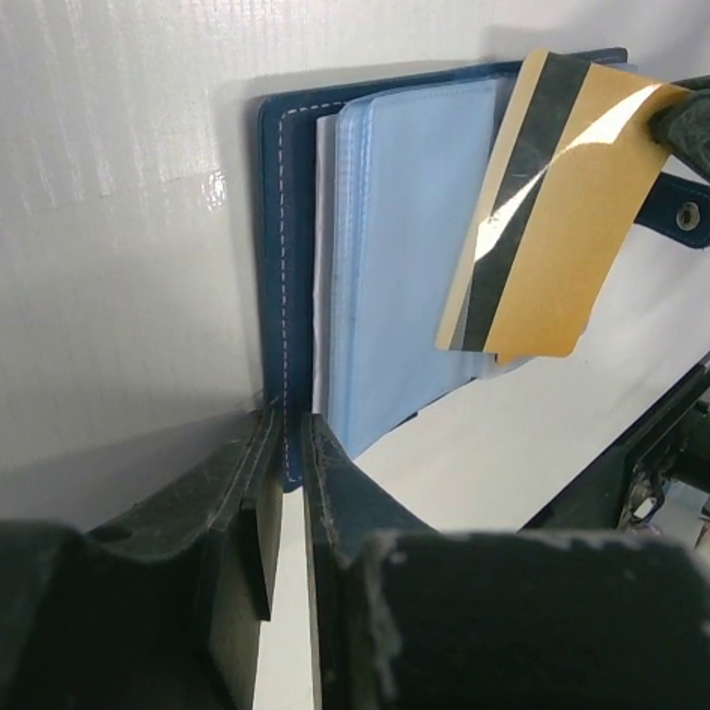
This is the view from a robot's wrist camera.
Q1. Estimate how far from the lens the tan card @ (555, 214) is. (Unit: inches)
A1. about 6.7 in

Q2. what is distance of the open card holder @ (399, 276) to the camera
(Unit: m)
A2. about 0.151 m

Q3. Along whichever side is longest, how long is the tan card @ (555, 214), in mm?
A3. about 88 mm

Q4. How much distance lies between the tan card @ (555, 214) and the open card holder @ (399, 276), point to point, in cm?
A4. about 5.5 cm

